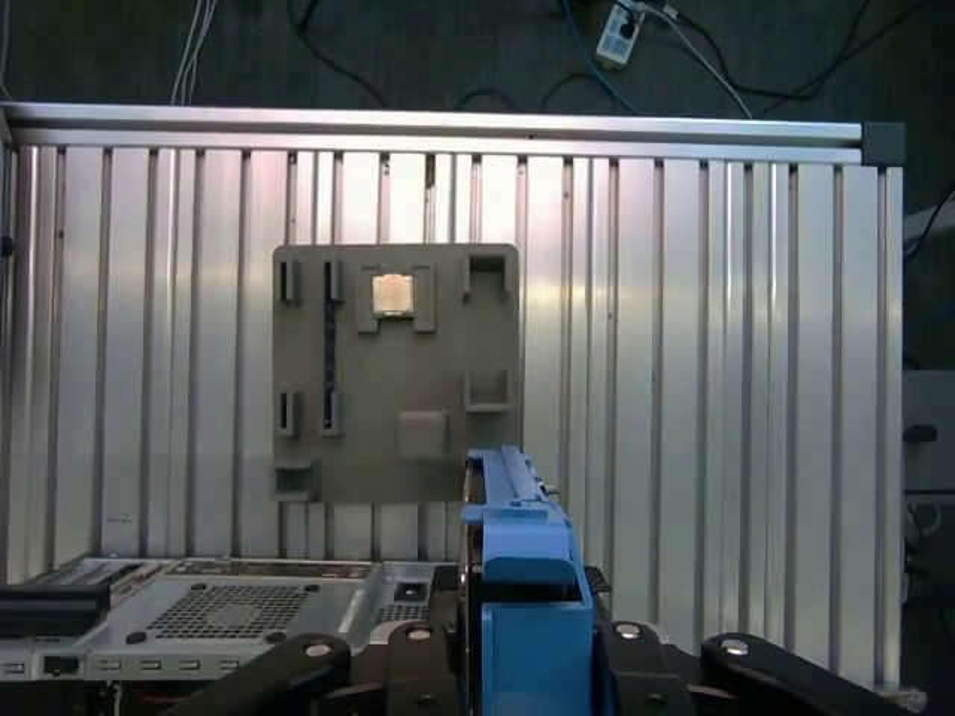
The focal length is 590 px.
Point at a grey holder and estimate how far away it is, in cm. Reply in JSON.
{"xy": [396, 339], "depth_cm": 49.9}
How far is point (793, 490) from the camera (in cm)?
51.1
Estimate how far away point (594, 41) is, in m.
1.373
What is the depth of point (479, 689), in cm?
11.6
